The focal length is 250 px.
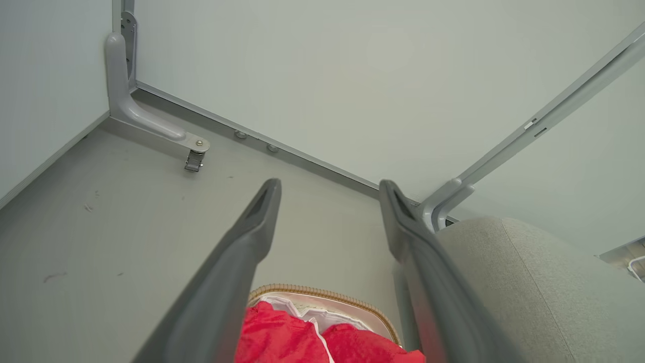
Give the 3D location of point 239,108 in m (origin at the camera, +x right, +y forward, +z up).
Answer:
(-0.217, 0.640, 0.170)

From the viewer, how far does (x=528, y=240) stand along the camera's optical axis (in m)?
0.49

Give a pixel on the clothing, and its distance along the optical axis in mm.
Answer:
(281, 335), 342 mm

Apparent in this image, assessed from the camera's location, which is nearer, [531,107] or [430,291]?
[430,291]

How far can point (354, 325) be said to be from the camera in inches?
17.28

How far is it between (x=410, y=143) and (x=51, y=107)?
29.59 inches

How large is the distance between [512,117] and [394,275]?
536 millimetres

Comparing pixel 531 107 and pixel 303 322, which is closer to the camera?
pixel 303 322

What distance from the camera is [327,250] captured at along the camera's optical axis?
65.2 centimetres

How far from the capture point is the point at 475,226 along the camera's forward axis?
0.55 metres

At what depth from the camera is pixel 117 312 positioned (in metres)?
0.38

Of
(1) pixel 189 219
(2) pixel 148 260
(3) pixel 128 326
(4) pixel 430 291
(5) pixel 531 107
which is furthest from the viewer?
(5) pixel 531 107

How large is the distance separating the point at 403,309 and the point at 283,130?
1.909 ft

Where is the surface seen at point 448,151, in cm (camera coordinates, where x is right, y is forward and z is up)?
(36.7, 71.6, 6.4)

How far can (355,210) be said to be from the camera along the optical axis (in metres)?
0.80

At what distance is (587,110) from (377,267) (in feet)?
2.28

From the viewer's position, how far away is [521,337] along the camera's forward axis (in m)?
0.38

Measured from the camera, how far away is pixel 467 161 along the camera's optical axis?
0.74 meters
